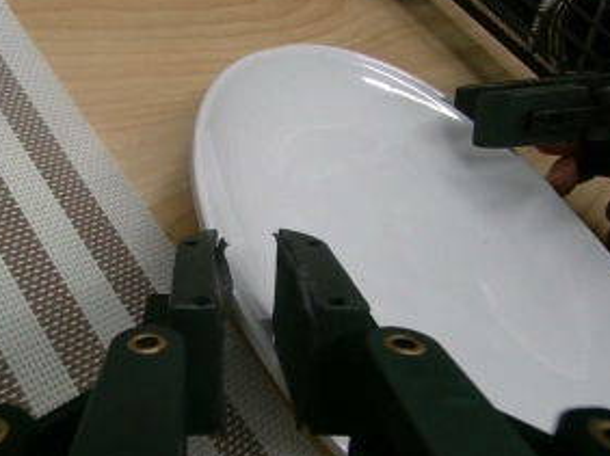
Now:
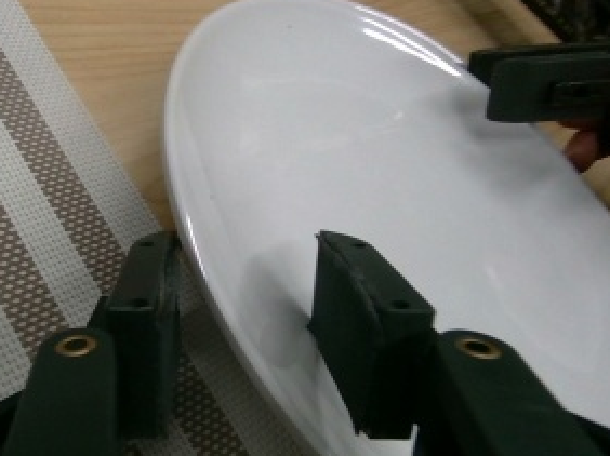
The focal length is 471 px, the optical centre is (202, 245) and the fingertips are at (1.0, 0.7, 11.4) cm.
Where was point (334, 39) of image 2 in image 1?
[334, 84]
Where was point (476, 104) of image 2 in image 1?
[463, 132]
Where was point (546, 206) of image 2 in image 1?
[530, 224]
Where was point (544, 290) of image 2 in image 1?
[535, 304]
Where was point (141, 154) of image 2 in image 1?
[164, 197]
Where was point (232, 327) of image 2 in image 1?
[253, 329]
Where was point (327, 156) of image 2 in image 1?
[329, 188]
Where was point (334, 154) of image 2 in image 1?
[335, 186]
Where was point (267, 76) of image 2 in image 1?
[273, 121]
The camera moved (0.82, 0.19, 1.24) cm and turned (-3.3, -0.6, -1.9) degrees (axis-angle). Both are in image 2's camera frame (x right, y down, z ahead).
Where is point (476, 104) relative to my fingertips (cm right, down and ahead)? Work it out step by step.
In image 1: (463, 132)
Lens distortion: small
With the camera's turn undone = (463, 132) rotated by (3.3, 0.6, 1.9) degrees = (478, 111)
Shift in y = 111 - 104 = 7 px, too small to triangulate
Estimated depth ≈ 21.0 cm
Right of the camera = (x - centre x) × depth / focal length = (476 - 202) × 21.0 / 471 = 12.2 cm
Down from the camera = (y - centre y) × depth / focal length = (104 - 245) × 21.0 / 471 = -6.3 cm
From the fingertips = (right, down, depth) - fingertips = (12.2, -6.3, 21.0) - (1.0, 0.7, 11.4) = (11.2, -7.0, 9.6) cm
Is that point where the fingertips would close? no
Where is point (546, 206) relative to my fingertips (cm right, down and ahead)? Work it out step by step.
In image 1: (530, 224)
Lens distortion: small
With the camera's turn undone = (530, 224) rotated by (3.3, 0.6, 1.9) degrees = (540, 208)
Shift in x = 540 - 546 = -6 px, too small to triangulate
Estimated depth ≈ 20.4 cm
Right of the camera = (x - centre x) × depth / focal length = (546 - 202) × 20.4 / 471 = 14.9 cm
Down from the camera = (y - centre y) × depth / focal length = (206 - 245) × 20.4 / 471 = -1.7 cm
From the fingertips = (right, down, depth) - fingertips = (14.9, -1.7, 20.4) - (1.0, 0.7, 11.4) = (13.9, -2.4, 9.0) cm
Is that point where the fingertips would close? no
